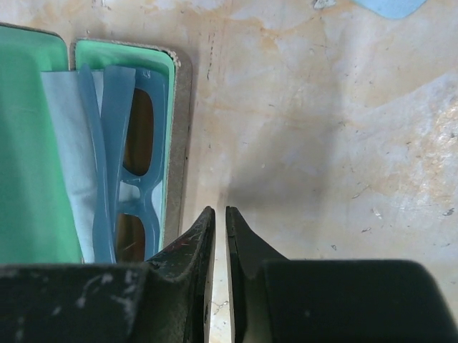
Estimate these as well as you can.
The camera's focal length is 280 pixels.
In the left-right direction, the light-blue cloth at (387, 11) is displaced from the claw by 0.06 meters to the right.
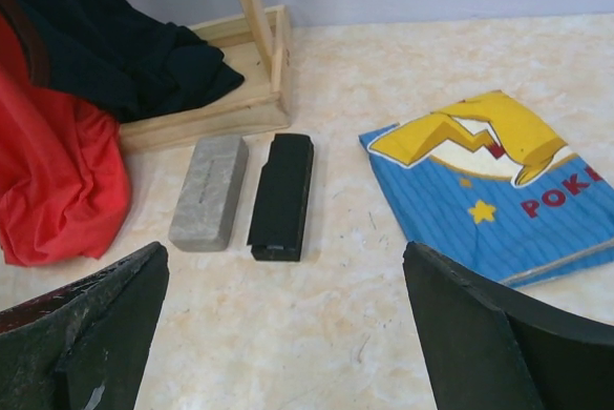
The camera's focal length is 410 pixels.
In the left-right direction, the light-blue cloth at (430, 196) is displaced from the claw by 0.15 meters to the right.
